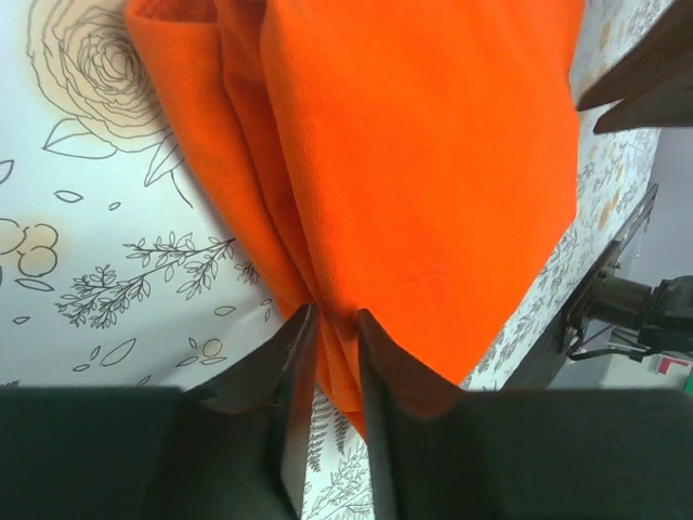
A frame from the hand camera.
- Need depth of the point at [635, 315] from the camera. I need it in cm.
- 51.5 cm
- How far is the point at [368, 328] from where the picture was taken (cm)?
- 11.9 cm
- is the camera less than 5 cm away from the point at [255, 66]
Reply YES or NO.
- NO
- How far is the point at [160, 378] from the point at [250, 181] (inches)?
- 2.8 in
